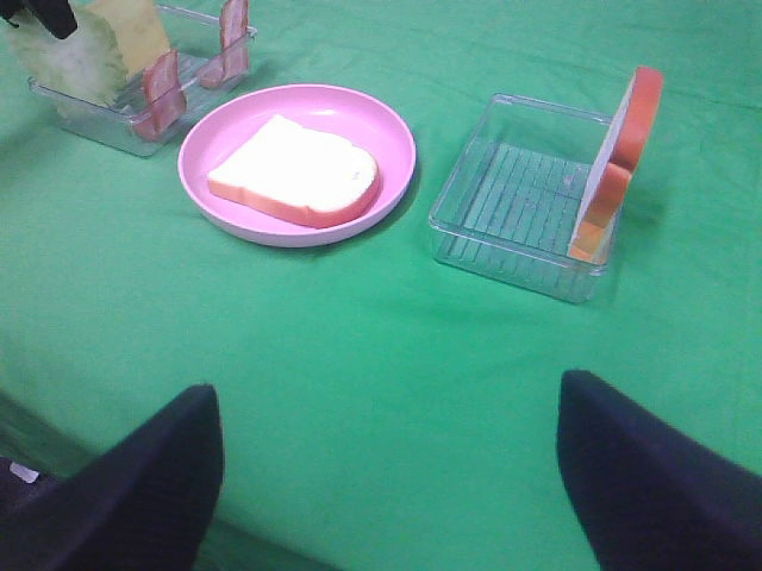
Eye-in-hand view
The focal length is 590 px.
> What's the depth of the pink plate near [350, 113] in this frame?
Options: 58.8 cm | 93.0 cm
58.8 cm
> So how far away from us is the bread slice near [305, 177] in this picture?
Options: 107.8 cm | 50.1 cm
50.1 cm
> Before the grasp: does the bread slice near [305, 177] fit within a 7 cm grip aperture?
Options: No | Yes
No
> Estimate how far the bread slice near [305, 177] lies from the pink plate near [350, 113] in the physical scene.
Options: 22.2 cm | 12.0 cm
12.0 cm
